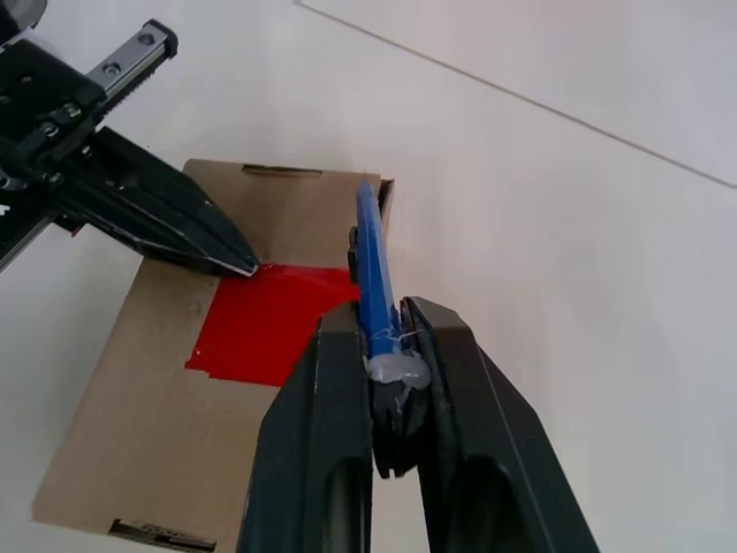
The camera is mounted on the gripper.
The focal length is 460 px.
What distance is the surface at (137,51) from the camera at?
16 centimeters
Check whether the distance from the camera to the surface at (198,509) exceeds 21 centimeters.
No
Quick one: the surface at (196,334) or the surface at (473,85), which is farther out from the camera?
The surface at (473,85)
How far from the camera would you say the surface at (146,294) is?
16 centimeters
From where this photo was taken, how far away is the surface at (296,173)?
19 centimeters
Compute the depth of the surface at (93,150) in camera coordinates.
16 centimeters
